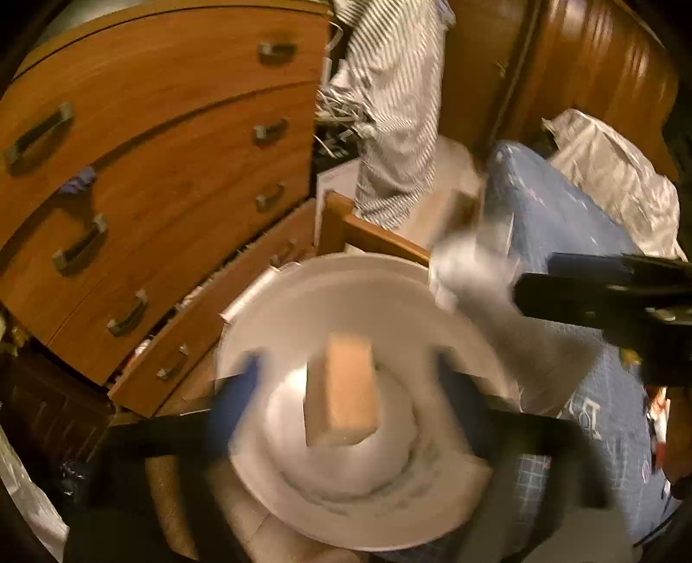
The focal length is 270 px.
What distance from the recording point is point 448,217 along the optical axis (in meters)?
1.25

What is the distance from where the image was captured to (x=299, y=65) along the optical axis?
16.03 inches

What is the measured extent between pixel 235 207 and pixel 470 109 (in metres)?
2.35

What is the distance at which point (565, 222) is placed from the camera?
1.624ft

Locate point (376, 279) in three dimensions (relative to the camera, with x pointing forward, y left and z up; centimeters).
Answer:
(25.5, -2.6, 0.8)

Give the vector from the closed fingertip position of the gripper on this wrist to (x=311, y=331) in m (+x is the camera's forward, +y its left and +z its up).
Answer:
(0.133, 0.037, -0.009)

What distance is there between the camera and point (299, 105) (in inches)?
19.60

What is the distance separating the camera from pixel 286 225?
2.352ft

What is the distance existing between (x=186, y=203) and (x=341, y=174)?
1.784 ft

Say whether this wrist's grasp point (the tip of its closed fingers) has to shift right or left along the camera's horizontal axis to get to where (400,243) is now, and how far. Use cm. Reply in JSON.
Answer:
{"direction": "right", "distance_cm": 5.7}

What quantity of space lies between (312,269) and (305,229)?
25.15 inches

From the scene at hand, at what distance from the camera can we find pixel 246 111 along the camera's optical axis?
386mm

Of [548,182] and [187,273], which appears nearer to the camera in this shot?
[187,273]

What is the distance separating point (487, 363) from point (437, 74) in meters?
1.64

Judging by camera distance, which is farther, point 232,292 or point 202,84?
point 232,292

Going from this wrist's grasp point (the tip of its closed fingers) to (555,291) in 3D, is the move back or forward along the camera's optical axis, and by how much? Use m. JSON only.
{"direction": "back", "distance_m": 0.059}

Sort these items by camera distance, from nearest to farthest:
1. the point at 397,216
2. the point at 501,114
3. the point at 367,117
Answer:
1. the point at 367,117
2. the point at 397,216
3. the point at 501,114

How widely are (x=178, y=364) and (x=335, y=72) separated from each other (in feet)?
3.73

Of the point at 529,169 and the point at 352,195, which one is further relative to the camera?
the point at 352,195

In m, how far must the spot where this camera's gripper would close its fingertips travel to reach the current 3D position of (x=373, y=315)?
0.15

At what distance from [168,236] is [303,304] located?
0.33 m

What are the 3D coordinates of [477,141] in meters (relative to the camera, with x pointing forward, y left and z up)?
(2.014, -1.206, 1.372)

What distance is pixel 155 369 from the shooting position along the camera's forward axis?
0.46 meters

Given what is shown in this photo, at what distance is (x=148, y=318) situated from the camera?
41.4 cm

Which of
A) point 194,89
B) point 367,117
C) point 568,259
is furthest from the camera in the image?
point 367,117

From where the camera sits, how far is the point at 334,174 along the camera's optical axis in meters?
0.78

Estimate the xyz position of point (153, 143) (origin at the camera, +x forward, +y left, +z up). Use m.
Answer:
(0.263, 0.282, 0.208)
